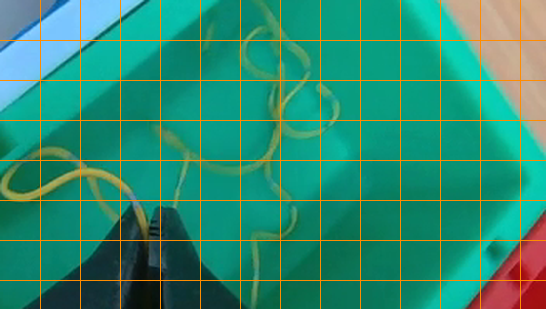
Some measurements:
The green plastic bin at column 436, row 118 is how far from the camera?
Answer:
8.8in
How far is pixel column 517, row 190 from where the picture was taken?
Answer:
8.4in
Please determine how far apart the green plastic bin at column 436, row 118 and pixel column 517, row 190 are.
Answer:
1.3in
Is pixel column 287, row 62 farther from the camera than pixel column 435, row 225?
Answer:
yes
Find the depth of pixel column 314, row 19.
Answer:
9.1in
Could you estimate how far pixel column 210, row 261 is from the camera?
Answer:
9.6in
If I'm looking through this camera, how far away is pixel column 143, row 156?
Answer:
9.2in
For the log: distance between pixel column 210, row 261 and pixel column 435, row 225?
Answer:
3.1in
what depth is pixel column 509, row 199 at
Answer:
8.3in
